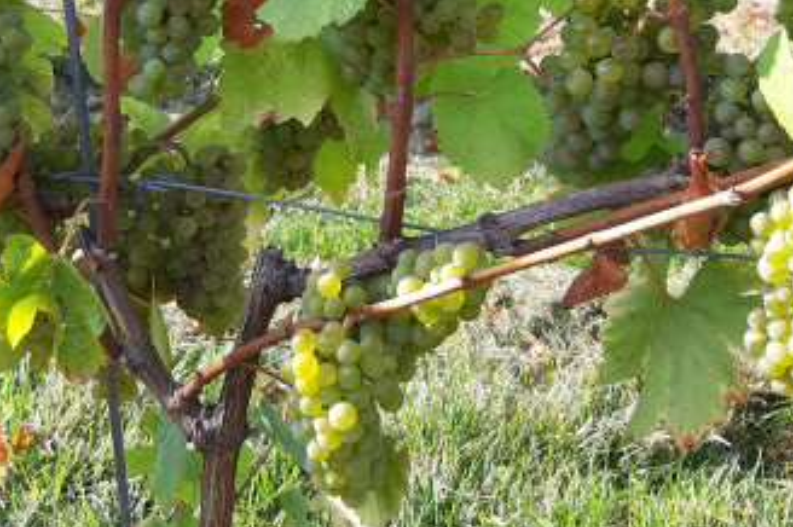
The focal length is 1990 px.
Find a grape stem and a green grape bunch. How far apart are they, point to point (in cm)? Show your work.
Grape stem: at (112, 143), depth ≈ 118.6 cm
Green grape bunch: at (371, 371), depth ≈ 107.9 cm
Difference across the image ≈ 19.0 cm
Depth difference = 118.6 - 107.9 = 10.7 cm
Total distance = √(difference across the image² + depth difference²) = √(19.0² + 10.7²) = 21.8 cm
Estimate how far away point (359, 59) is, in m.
1.152
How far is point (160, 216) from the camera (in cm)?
127.4
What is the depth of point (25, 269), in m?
1.152
